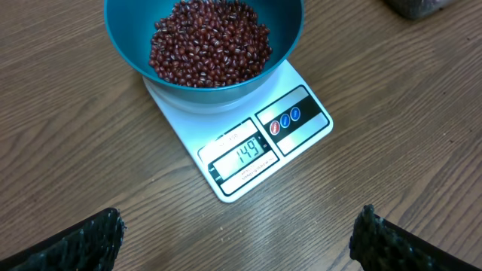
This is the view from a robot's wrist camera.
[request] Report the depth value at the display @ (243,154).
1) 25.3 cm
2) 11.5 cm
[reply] 1) 25.3 cm
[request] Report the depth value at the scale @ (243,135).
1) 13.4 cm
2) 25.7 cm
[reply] 2) 25.7 cm
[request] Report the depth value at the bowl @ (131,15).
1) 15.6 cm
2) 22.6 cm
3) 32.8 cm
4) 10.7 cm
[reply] 2) 22.6 cm
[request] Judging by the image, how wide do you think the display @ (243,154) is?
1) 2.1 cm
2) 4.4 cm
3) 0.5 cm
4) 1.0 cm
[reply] 1) 2.1 cm
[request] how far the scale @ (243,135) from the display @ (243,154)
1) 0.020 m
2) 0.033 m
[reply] 1) 0.020 m
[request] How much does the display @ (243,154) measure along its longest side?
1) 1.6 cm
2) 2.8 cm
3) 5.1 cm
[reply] 3) 5.1 cm
